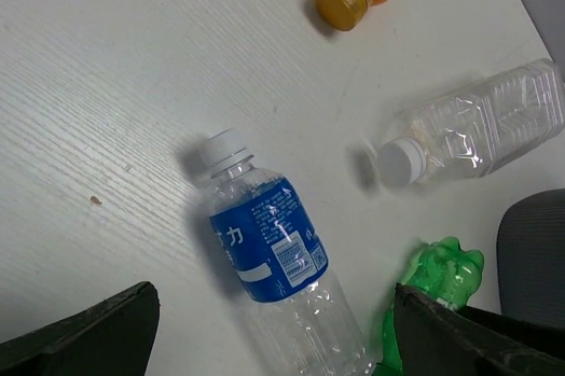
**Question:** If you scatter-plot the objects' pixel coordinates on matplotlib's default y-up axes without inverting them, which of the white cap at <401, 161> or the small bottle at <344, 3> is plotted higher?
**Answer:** the white cap

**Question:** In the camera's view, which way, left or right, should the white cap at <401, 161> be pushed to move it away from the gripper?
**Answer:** right

